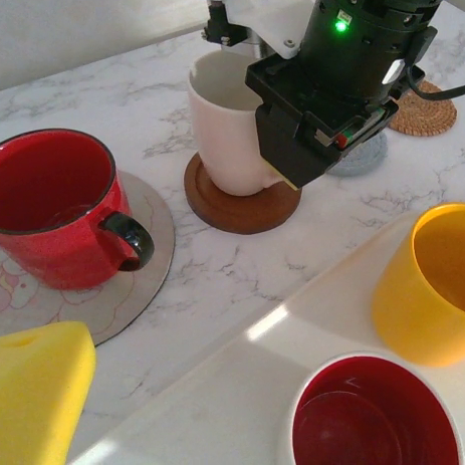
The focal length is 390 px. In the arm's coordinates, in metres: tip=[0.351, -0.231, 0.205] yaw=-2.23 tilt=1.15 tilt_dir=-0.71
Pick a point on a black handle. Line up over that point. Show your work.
Black handle: at (136, 236)
Going straight down, the gripper lands at: (260, 445)
Offset right in the image ≈ -0.085 m
Offset up in the image ≈ 0.103 m
Image right, in the arm's axes = (cos(yaw), sin(yaw)) = (cos(-2.23), sin(-2.23)) = (-0.612, -0.790)
Image up, in the arm's axes = (-sin(yaw), cos(yaw)) = (0.790, -0.612)
Move = offset right · image right + offset up · image up = -0.085 · (-0.612, -0.790) + 0.103 · (0.790, -0.612) = (0.133, 0.004) m
Goal = tip + move = (0.351, -0.231) + (0.133, 0.004) = (0.484, -0.227) m
Length of the move = √(0.133² + 0.004²) = 0.133 m
Lined up before moving (within 0.02 m)? 0.133 ≥ 0.02, so no
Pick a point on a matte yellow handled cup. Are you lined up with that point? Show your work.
Matte yellow handled cup: at (459, 279)
Going straight down, the gripper lands at: (260, 445)
Offset right in the image ≈ 0.143 m
Offset up in the image ≈ 0.111 m
Image right, in the arm's axes = (cos(yaw), sin(yaw)) = (cos(-2.23), sin(-2.23)) = (-0.612, -0.790)
Image up, in the arm's axes = (-sin(yaw), cos(yaw)) = (0.790, -0.612)
Move = offset right · image right + offset up · image up = 0.143 · (-0.612, -0.790) + 0.111 · (0.790, -0.612) = (0.000, -0.181) m
Goal = tip + move = (0.351, -0.231) + (0.000, -0.181) = (0.351, -0.412) m
Length of the move = √(0.000² + (-0.181)²) = 0.181 m
Lined up (within 0.02 m)? 0.181 ≥ 0.02, so no
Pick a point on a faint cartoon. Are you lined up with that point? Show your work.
Faint cartoon: at (9, 288)
Going straight down, the gripper lands at: (260, 445)
Offset right in the image ≈ -0.193 m
Offset up in the image ≈ 0.097 m
Image right, in the arm's axes = (cos(yaw), sin(yaw)) = (cos(-2.23), sin(-2.23)) = (-0.612, -0.790)
Image up, in the arm's axes = (-sin(yaw), cos(yaw)) = (0.790, -0.612)
Move = offset right · image right + offset up · image up = -0.193 · (-0.612, -0.790) + 0.097 · (0.790, -0.612) = (0.195, 0.093) m
Goal = tip + move = (0.351, -0.231) + (0.195, 0.093) = (0.546, -0.138) m
Length of the move = √(0.195² + 0.093²) = 0.216 m
Lined up (within 0.02 m)? 0.216 ≥ 0.02, so no
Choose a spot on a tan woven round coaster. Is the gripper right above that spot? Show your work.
Tan woven round coaster: at (425, 112)
Going straight down, the gripper lands at: (260, 445)
Offset right in the image ≈ 0.172 m
Offset up in the image ≈ 0.342 m
Image right, in the arm's axes = (cos(yaw), sin(yaw)) = (cos(-2.23), sin(-2.23)) = (-0.612, -0.790)
Image up, in the arm's axes = (-sin(yaw), cos(yaw)) = (0.790, -0.612)
Move = offset right · image right + offset up · image up = 0.172 · (-0.612, -0.790) + 0.342 · (0.790, -0.612) = (0.165, -0.345) m
Goal = tip + move = (0.351, -0.231) + (0.165, -0.345) = (0.516, -0.576) m
Length of the move = √(0.165² + (-0.345)²) = 0.382 m
Lined up (within 0.02 m)? 0.382 ≥ 0.02, so no
